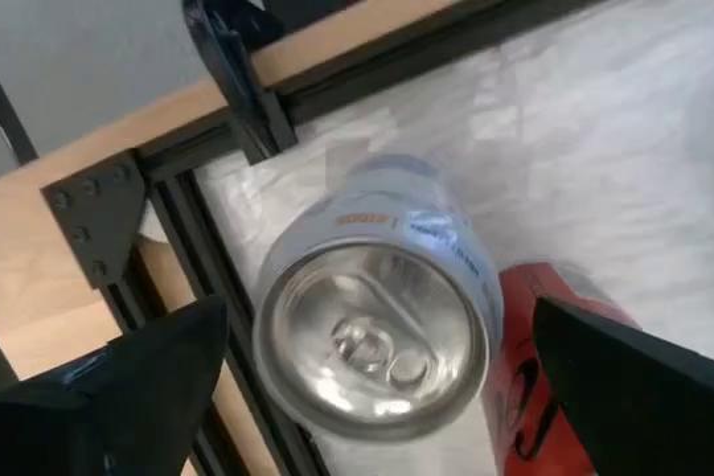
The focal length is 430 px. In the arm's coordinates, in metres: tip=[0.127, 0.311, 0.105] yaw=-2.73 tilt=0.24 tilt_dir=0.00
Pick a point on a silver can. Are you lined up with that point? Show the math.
Silver can: pixel (374, 311)
Where the gripper would land: (368, 317)
Offset right in the image ~ 0.002 m
Offset up in the image ~ 0.005 m
Image right, in the arm's axes = (cos(yaw), sin(yaw)) = (cos(-2.73), sin(-2.73)) = (-0.916, -0.400)
Image up, in the arm's axes = (-sin(yaw), cos(yaw)) = (0.400, -0.916)
Move = offset right * image right + offset up * image up = 0.002 * (-0.916, -0.400) + 0.005 * (0.400, -0.916) = (0.000, -0.005) m
Goal = tip + move = (0.127, 0.311) + (0.000, -0.005) = (0.127, 0.306) m
Length of the move = sqrt(0.000**2 + (-0.005)**2) = 0.005 m
Lined up (within 0.02 m)? 0.005 < 0.02, so yes
